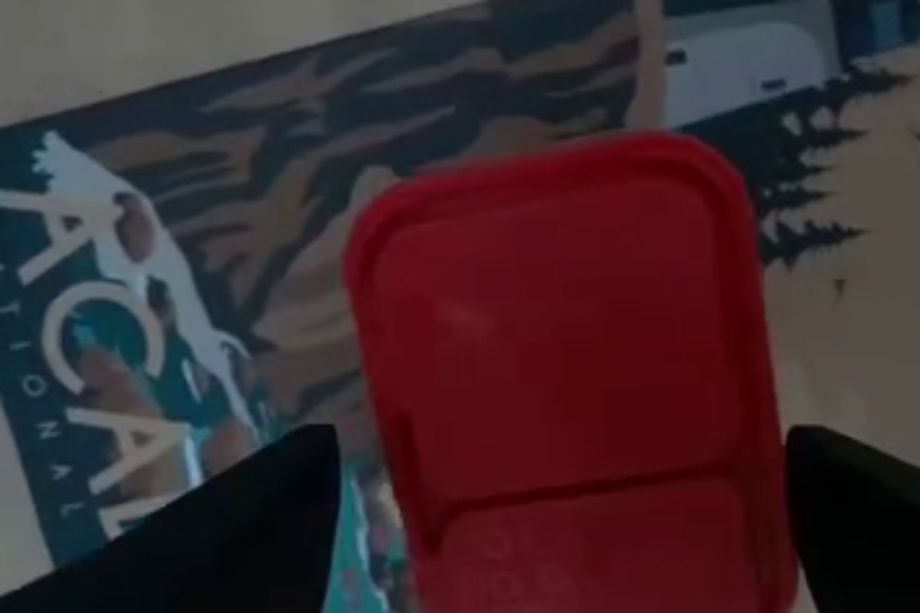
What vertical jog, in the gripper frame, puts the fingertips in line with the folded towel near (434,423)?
Folded towel not visible.
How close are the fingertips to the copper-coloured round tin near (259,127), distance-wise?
Not in the image.
